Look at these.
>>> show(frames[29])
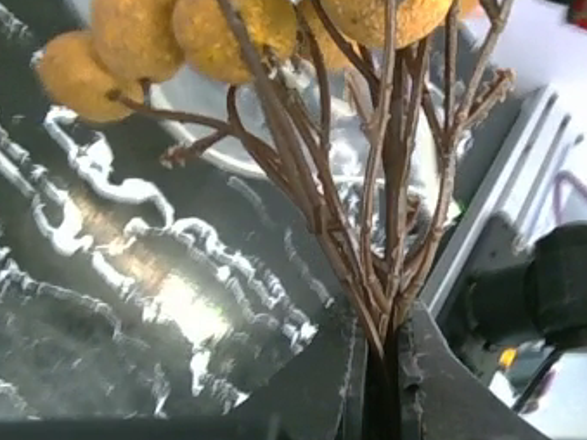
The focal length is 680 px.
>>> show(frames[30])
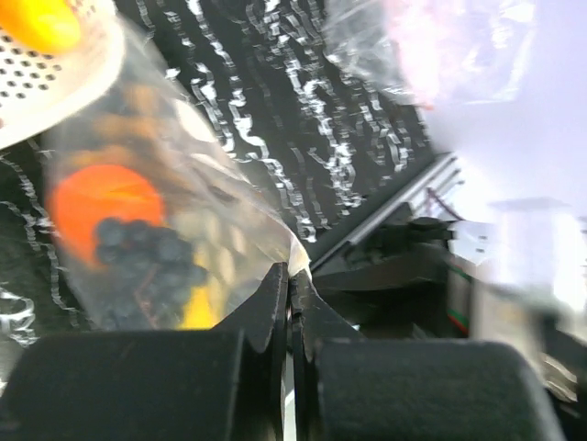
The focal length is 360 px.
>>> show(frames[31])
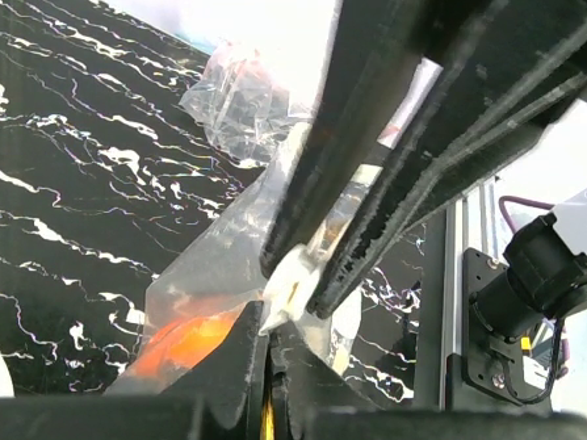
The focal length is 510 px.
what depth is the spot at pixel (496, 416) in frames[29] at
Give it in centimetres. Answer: The depth is 8.0 cm.
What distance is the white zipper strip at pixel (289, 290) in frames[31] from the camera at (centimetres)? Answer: Roughly 11.7 cm.
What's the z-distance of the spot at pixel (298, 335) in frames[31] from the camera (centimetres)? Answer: About 11.1 cm.
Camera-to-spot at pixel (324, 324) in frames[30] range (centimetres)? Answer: Looks like 8.3 cm.
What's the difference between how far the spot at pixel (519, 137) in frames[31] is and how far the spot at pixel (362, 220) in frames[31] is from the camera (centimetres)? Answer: That's about 2.9 cm.
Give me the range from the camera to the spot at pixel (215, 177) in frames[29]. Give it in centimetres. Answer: It's about 43.6 cm away.
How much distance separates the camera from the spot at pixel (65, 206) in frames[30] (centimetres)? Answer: Estimated at 35.1 cm.
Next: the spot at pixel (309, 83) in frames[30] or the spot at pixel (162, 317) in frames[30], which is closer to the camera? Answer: The nearer one is the spot at pixel (162, 317) in frames[30].
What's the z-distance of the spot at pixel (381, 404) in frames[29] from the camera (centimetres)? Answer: That's 10.9 cm.
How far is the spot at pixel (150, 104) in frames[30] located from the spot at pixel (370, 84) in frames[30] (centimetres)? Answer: roughly 39.7 cm
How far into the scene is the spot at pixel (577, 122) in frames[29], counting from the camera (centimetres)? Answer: Looks like 74.0 cm.
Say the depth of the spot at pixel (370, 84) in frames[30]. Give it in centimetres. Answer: 64.1 cm.
